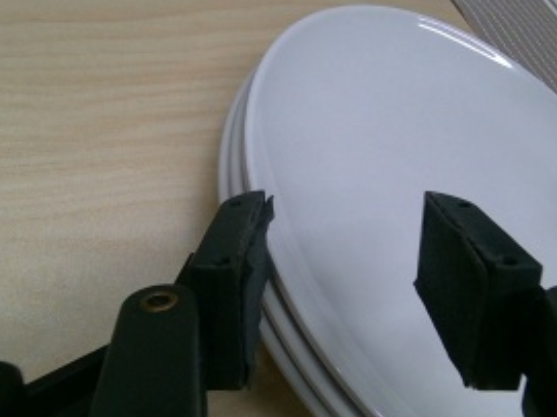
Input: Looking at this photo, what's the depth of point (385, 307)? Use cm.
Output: 12.7
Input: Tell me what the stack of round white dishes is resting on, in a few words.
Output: A light wood-grain surface
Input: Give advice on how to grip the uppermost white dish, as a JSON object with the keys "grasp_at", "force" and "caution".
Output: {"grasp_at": "rim", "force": "gentle but firm", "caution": "smooth surface may slip; avoid dragging the dishes below"}
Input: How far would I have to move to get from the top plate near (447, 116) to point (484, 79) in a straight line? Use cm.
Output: 3.3
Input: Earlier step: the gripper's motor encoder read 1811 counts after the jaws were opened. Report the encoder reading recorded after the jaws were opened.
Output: 1811 counts
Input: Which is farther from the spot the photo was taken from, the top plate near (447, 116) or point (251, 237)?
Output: top plate near (447, 116)
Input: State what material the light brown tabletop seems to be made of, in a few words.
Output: Wood or wood-look laminate
